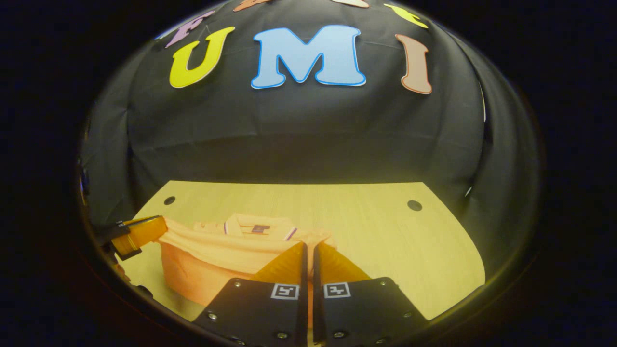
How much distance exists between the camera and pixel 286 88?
382mm

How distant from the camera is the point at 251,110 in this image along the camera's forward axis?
414mm

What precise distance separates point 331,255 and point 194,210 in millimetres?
460

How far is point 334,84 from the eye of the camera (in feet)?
1.21

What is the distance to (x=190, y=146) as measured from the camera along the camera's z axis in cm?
46.7

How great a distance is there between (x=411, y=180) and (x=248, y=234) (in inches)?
23.92

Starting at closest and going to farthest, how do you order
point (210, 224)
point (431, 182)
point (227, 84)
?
point (210, 224) < point (227, 84) < point (431, 182)

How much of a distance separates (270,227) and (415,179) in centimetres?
56.8

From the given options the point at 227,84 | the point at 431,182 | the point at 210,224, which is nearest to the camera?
the point at 210,224

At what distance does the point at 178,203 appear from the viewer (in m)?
0.39

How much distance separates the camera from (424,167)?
48.9 centimetres

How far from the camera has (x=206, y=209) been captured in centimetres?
38.5

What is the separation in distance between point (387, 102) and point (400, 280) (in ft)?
1.77

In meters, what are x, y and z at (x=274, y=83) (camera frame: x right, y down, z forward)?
(-0.104, -0.321, 0.371)

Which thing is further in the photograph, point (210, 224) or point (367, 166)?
point (367, 166)

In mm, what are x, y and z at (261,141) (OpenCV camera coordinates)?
(-154, -131, 464)

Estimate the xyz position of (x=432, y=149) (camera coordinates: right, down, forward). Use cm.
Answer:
(47.7, -12.3, 44.7)

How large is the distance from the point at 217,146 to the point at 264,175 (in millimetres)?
215

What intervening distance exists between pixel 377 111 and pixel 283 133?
11.99 inches

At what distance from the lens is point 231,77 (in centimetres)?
35.0

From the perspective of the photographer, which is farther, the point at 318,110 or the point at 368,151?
the point at 368,151

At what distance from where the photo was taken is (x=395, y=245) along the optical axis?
28.6 centimetres

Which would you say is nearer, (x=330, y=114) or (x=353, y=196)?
(x=330, y=114)
